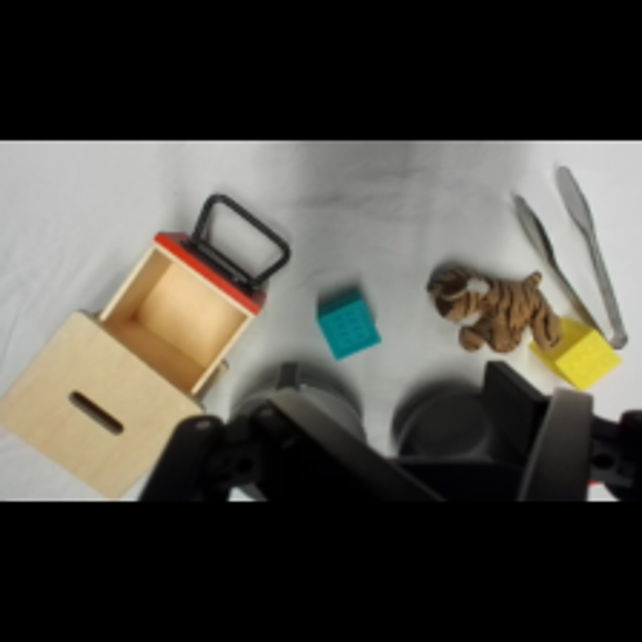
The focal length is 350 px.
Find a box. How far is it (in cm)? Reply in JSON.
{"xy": [84, 405], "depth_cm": 35.5}
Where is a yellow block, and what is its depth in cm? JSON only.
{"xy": [580, 356], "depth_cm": 40.1}
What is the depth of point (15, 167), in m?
0.375
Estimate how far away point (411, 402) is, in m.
0.470
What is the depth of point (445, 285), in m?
0.386
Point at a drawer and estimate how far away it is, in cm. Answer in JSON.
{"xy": [176, 319], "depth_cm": 42.3}
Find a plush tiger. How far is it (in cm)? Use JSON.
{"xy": [494, 308], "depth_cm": 38.1}
